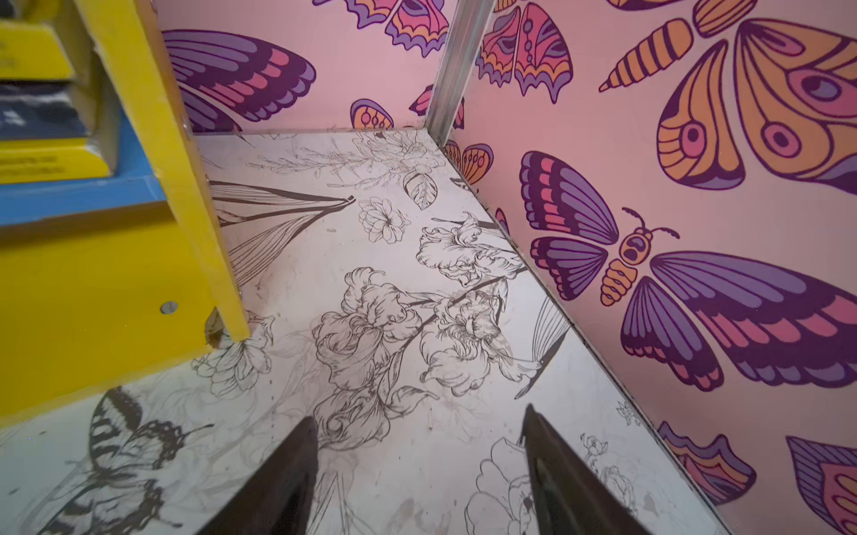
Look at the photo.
How much left-right adjustment before the fingers are lined up with the yellow book at pixel [69, 158]? (Unit: cm) A rough figure will do. Say it as you would aloud.
Answer:
Left by eleven centimetres
Based on the wrist camera, what up or down move of the end effector aligns it with the yellow book at pixel [69, 158]? (Unit: cm) A rough figure will do. Say it as you would aloud.
Answer:
Up by seven centimetres
What's the forward offset of the yellow book at pixel [69, 158] from the fingertips along the tool axis? (Unit: cm) A rough figure will do. Say it as you would aloud.
Answer:
Four centimetres
